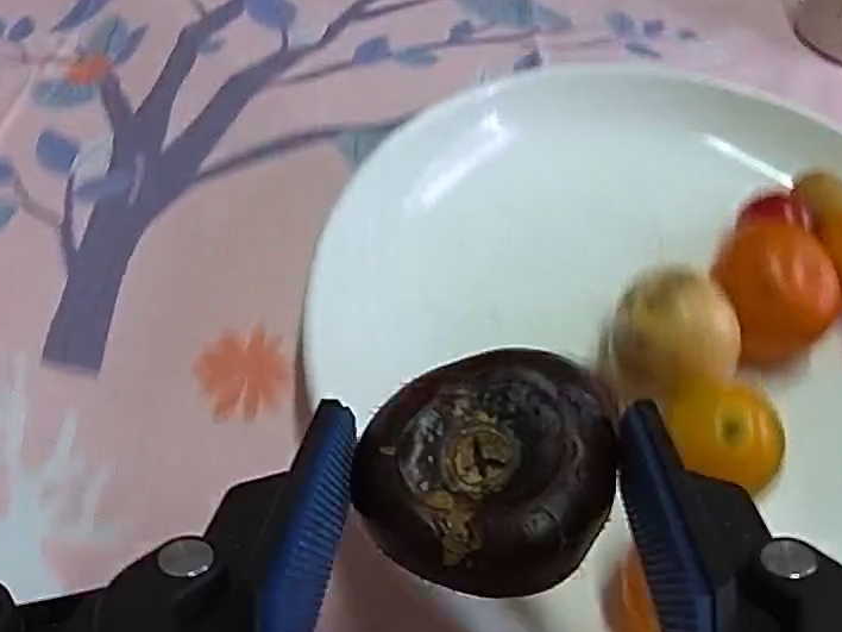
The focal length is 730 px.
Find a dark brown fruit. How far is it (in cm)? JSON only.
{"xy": [484, 468], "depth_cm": 11.2}
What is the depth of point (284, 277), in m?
0.245
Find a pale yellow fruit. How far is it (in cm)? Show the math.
Position in the image: (676, 329)
Edge pixels: (607, 344), (735, 313)
Size in pixels = sqrt((735 - 607)^2 + (344 - 313)^2) = 132 px
Physical size ≈ 3.8 cm
Depth = focal length * physical size / size in pixels = 730 * 3.8 / 132 = 21.0 cm
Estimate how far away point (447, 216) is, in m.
0.253
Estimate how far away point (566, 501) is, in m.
0.108
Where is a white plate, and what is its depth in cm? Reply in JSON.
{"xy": [497, 221], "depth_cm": 26.3}
